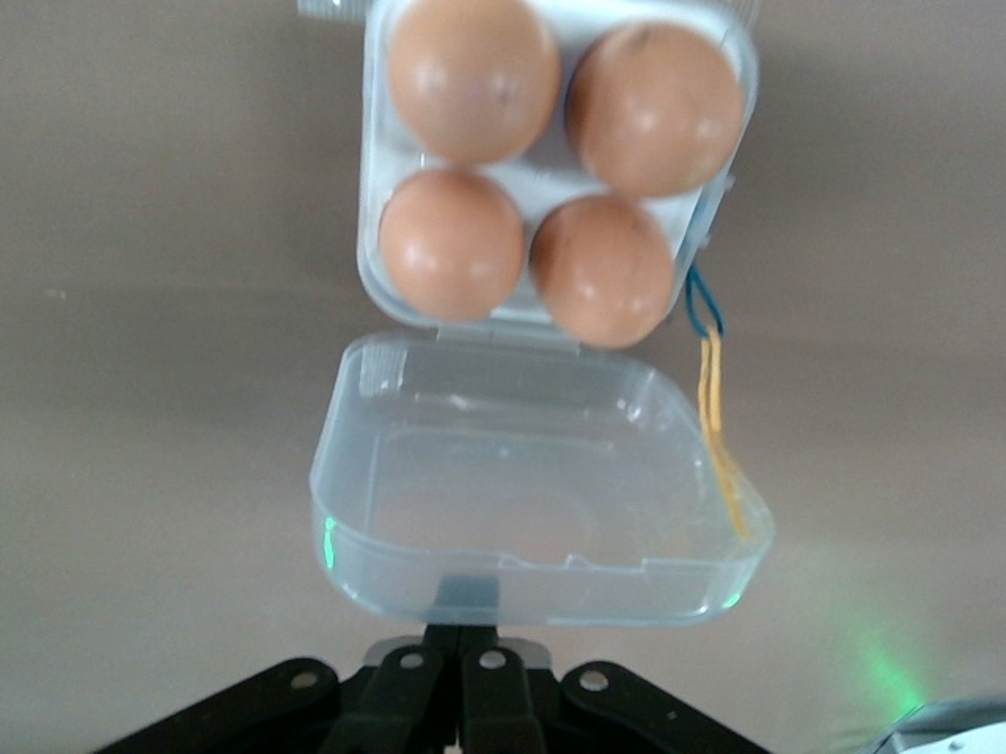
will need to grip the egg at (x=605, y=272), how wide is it It's about 4.2 cm across.
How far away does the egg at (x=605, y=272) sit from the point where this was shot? Its depth is about 18.2 cm.
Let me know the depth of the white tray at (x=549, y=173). Looks like 18.1 cm.
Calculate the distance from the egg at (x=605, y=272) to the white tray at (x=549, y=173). Straight line: 3.4 cm.
